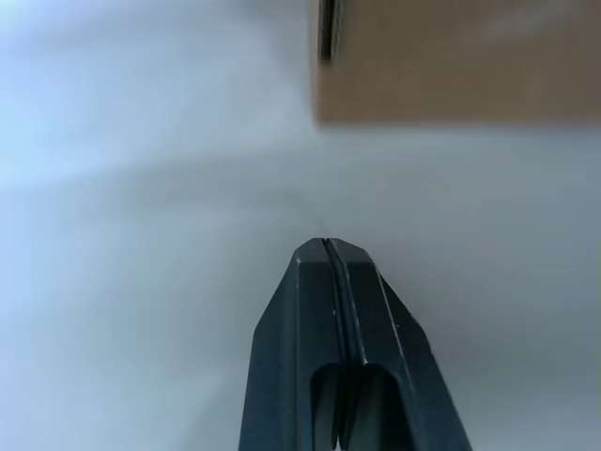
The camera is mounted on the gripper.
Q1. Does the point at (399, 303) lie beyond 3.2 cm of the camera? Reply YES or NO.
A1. YES

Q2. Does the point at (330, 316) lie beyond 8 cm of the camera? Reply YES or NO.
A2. NO

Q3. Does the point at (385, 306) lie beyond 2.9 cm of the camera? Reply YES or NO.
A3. YES

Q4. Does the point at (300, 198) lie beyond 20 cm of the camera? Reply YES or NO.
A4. NO

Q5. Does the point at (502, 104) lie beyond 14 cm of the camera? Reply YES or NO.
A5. NO

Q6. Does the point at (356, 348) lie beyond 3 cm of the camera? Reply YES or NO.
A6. YES

